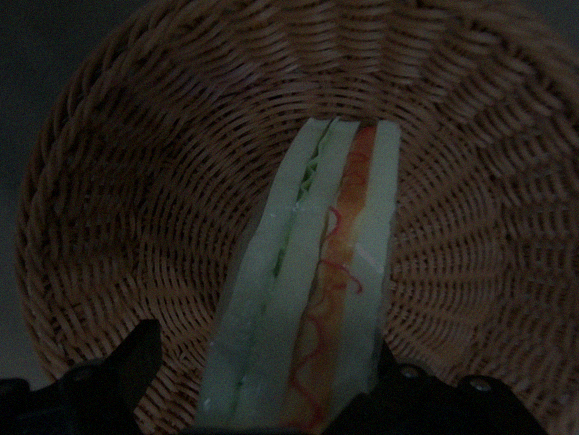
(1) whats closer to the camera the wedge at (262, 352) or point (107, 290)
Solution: The wedge at (262, 352)
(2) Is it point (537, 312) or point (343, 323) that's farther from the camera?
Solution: Point (537, 312)
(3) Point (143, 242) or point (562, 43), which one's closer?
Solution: Point (562, 43)
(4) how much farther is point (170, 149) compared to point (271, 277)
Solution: Approx. 66 mm
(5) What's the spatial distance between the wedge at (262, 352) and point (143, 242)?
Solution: Approx. 122 mm
